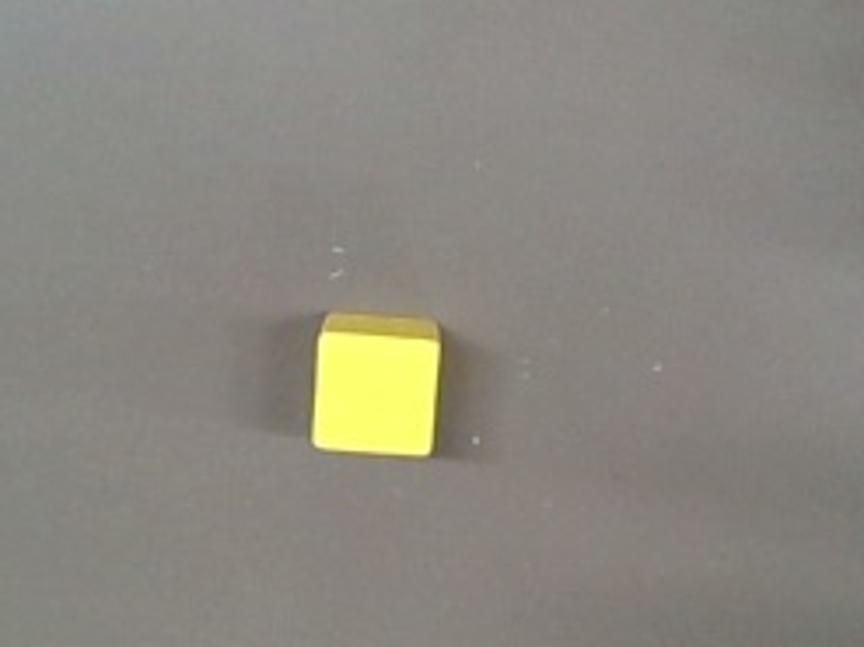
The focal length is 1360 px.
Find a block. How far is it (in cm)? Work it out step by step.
Position in the image: (379, 386)
Edges: (374, 456), (379, 316)
Apparent size = √((379 − 374)² + (456 − 316)²) = 140 px
Physical size ≈ 5.8 cm
Distance from the camera = focal length × physical size ÷ apparent size = 1360 × 5.8 ÷ 140 = 56.3 cm
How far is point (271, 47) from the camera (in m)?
0.591
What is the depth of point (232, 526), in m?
0.624
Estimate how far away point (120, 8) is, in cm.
58.9
